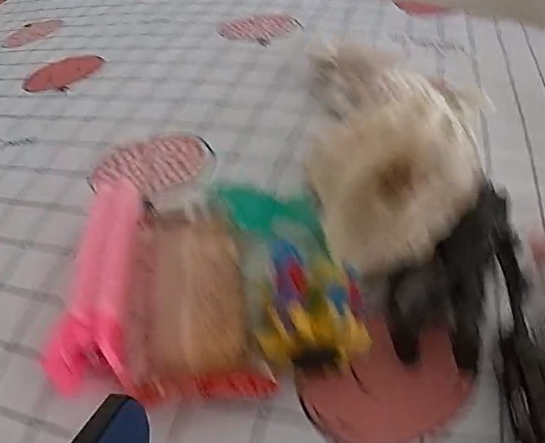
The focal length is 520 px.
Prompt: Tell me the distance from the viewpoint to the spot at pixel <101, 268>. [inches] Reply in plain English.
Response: The spot at pixel <101, 268> is at a depth of 8.1 in.

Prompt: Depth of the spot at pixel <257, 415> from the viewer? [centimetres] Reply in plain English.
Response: The estimated depth of the spot at pixel <257, 415> from the camera is 17.9 cm.

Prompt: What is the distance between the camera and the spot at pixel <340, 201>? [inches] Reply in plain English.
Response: Looking through the camera, the spot at pixel <340, 201> is about 8.5 in away.

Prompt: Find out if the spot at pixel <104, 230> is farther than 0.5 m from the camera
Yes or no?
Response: No

